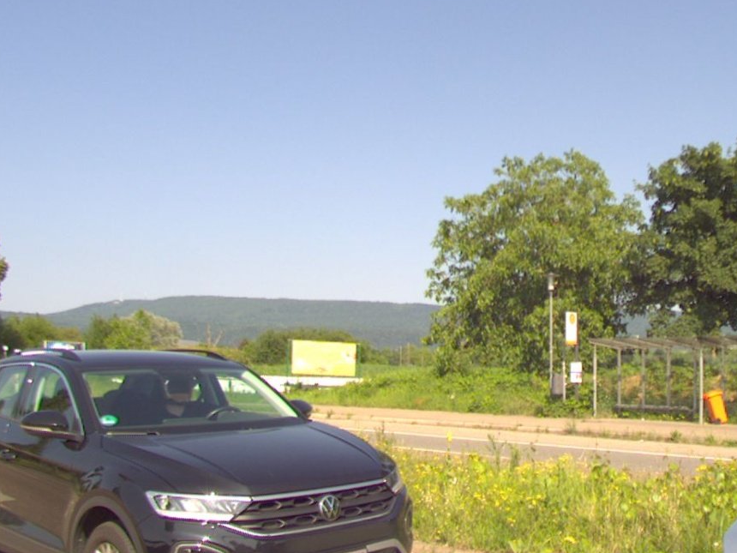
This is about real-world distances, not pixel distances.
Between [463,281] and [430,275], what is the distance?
153 cm

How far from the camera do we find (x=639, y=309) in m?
32.5

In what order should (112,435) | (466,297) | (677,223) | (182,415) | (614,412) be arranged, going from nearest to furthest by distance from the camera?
(112,435)
(182,415)
(614,412)
(677,223)
(466,297)

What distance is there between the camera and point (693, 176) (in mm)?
32020

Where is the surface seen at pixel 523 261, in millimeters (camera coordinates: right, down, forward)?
(6614, -598, 35654)

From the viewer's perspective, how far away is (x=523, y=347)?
113 feet

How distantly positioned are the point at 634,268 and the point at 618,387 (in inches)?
182

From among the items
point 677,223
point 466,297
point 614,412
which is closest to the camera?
point 614,412

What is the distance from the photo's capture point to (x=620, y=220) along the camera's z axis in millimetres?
37729

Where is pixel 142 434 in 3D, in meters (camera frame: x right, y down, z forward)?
(-1.57, 1.09, 6.28)

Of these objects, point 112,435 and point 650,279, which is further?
point 650,279

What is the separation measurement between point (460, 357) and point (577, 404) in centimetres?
860

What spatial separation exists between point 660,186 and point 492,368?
31.6 ft

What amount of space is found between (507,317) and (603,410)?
821 centimetres

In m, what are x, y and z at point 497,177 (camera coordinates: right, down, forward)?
(5.64, -4.13, 36.69)

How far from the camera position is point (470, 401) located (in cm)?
3080

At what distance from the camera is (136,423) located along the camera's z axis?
20.5ft

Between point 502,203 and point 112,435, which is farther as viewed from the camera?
point 502,203

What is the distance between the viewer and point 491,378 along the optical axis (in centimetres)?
3307

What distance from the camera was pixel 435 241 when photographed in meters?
39.1

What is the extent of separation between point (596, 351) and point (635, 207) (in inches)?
347

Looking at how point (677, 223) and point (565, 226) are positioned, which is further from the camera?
point (565, 226)

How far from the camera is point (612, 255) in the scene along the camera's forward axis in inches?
1289
